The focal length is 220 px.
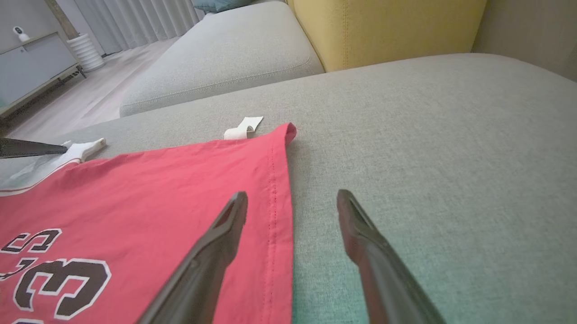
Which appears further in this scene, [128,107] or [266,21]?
[266,21]

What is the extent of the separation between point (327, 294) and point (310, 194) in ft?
0.246

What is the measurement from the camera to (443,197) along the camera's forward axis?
6.35 inches

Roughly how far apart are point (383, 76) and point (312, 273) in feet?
0.970

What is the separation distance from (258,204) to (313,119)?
131 mm

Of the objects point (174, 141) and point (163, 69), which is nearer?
point (174, 141)

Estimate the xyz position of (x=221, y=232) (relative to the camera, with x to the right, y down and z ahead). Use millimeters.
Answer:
(-25, 20, 84)

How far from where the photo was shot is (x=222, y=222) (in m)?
0.088

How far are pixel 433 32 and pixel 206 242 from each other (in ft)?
1.872

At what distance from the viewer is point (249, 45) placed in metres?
0.618

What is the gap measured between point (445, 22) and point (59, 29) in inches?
147.48

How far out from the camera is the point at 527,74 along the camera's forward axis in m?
0.276

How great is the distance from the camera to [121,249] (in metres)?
0.171

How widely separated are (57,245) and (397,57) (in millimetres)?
599

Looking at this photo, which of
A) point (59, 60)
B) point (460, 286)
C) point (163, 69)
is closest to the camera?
point (460, 286)

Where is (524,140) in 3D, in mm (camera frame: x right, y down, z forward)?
(208, -35, 186)

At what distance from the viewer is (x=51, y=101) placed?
2.026m

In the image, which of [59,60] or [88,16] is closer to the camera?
[59,60]

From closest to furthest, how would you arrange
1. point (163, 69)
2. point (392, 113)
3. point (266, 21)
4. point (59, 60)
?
point (392, 113), point (163, 69), point (266, 21), point (59, 60)

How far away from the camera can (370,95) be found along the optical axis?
27.6 cm

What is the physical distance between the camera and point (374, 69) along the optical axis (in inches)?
13.69

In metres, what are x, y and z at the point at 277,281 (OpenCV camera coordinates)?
(-0.007, 0.063, 0.136)

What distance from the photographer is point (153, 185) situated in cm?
21.0
